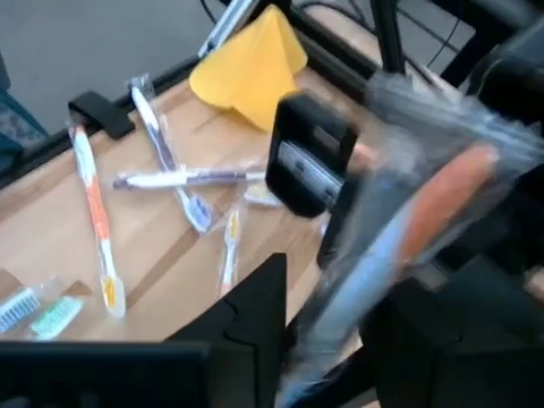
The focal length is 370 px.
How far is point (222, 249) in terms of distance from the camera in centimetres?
32.6

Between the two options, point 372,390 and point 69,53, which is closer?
point 372,390

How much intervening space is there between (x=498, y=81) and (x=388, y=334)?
0.253 ft

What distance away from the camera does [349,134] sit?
15.2cm

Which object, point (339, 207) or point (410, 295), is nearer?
point (410, 295)

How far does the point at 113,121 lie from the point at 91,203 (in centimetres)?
8.9

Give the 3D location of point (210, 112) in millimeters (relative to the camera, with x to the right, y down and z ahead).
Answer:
(-67, -99, 404)

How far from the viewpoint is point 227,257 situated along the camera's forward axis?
12.69 inches

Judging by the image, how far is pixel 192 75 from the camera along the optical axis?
0.42 m

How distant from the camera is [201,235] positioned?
0.33 metres

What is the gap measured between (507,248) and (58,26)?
1881 millimetres

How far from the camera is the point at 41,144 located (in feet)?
1.08

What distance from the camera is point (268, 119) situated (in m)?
0.40

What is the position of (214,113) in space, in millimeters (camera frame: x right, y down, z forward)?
(-62, -98, 405)

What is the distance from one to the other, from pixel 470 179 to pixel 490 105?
0.06 meters

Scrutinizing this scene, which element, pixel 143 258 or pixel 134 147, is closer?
pixel 143 258

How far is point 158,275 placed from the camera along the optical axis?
29.9 cm

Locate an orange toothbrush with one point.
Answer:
[435,213]
